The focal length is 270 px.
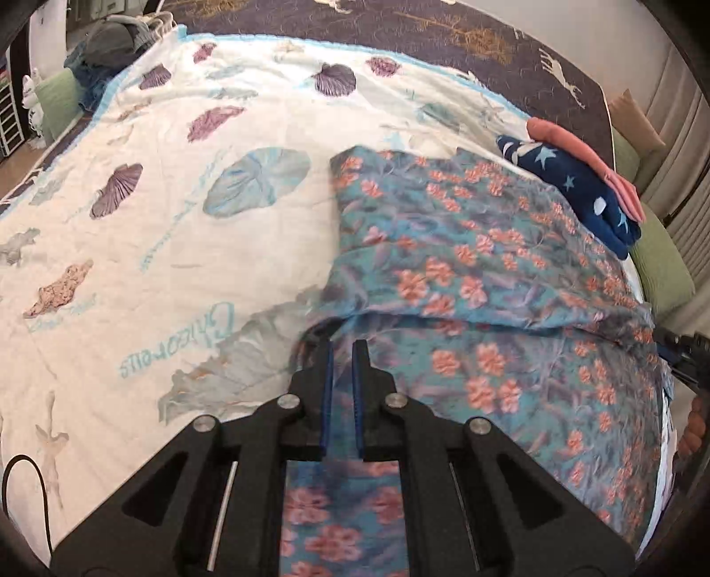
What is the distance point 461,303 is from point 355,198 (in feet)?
0.34

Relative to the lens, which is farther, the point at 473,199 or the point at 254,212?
the point at 473,199

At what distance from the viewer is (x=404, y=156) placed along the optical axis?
243 mm

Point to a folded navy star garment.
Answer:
[585,190]

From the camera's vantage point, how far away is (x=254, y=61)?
51.1 cm

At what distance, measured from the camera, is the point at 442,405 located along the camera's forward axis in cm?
11.6

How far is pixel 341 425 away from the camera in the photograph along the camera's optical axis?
0.11 meters

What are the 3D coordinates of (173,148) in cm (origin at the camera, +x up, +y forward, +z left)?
(19.5, 30.9, 25.0)

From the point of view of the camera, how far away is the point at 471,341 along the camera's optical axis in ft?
0.46

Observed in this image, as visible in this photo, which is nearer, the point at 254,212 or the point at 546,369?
the point at 546,369

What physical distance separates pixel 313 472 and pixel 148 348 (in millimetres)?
120

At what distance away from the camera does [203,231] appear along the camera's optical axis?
0.638 ft

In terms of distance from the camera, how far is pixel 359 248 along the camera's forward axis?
0.541ft

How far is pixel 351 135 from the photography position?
27.8cm

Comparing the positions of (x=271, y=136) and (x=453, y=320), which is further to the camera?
(x=271, y=136)

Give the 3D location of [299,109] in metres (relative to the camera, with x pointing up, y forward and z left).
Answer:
(0.246, 0.334, 0.065)

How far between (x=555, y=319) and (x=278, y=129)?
1.140ft

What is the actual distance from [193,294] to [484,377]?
0.18m
